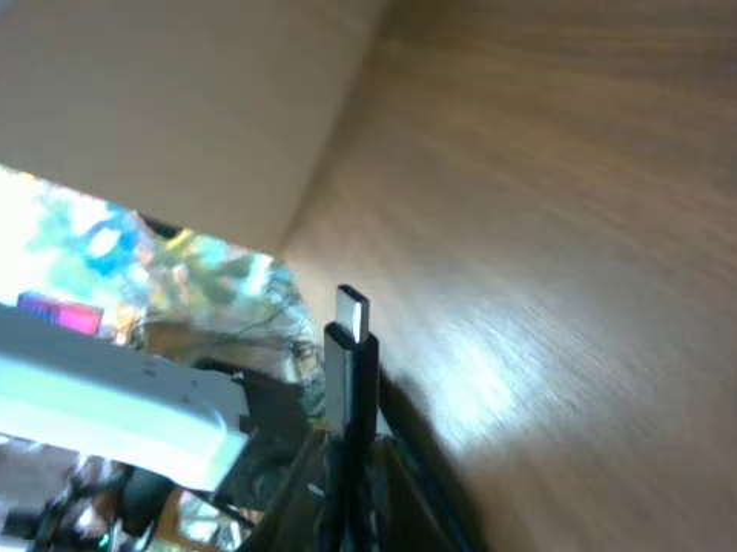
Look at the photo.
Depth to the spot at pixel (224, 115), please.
It's roughly 76.4 centimetres from the lens.

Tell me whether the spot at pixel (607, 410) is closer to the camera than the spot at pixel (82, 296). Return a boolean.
True

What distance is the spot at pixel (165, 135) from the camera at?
About 74.6 centimetres.

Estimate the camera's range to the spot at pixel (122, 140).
Roughly 72.7 centimetres.

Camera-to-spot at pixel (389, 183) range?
That's 59.8 centimetres.

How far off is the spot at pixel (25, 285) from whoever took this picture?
I'd say 246.3 centimetres.

